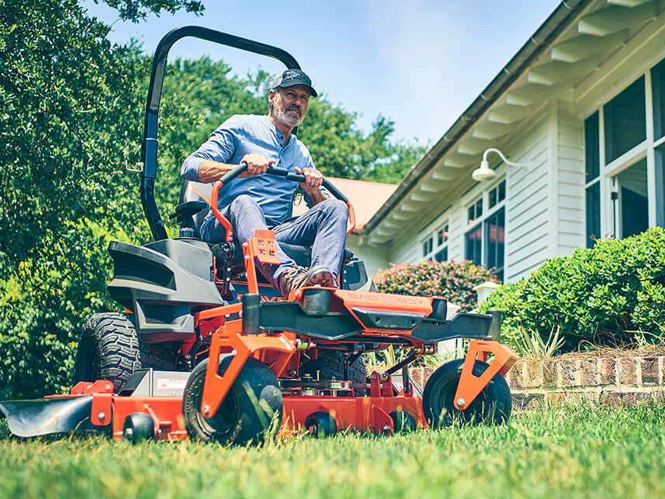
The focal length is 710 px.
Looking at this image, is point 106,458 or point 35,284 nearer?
point 106,458

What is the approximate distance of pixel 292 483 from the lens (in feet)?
5.58

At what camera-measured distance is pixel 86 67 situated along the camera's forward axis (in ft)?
23.6

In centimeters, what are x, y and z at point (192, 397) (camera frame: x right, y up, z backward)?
(-59, -62, -300)

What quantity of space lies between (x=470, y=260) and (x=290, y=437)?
8.68 meters

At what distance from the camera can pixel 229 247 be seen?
3796 millimetres

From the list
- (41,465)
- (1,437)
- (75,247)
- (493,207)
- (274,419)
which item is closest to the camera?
(41,465)

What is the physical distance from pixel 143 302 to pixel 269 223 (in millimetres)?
855

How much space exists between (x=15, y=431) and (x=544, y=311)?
465 cm

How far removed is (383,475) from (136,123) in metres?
6.69

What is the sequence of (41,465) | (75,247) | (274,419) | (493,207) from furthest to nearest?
(493,207) → (75,247) → (274,419) → (41,465)

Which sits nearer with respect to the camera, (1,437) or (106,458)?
(106,458)

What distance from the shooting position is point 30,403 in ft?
11.2

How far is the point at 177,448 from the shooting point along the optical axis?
108 inches

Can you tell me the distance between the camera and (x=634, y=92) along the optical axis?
7819 millimetres

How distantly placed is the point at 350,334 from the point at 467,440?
0.66 meters

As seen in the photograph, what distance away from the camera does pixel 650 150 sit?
7350mm

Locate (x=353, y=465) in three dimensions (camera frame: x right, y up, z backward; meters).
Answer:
(0.06, -0.65, -2.14)

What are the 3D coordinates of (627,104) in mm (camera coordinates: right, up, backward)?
(3291, 1615, -7999)

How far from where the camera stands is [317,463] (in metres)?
2.10

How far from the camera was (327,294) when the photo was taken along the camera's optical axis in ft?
10.0

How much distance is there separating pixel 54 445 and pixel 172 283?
39.1 inches
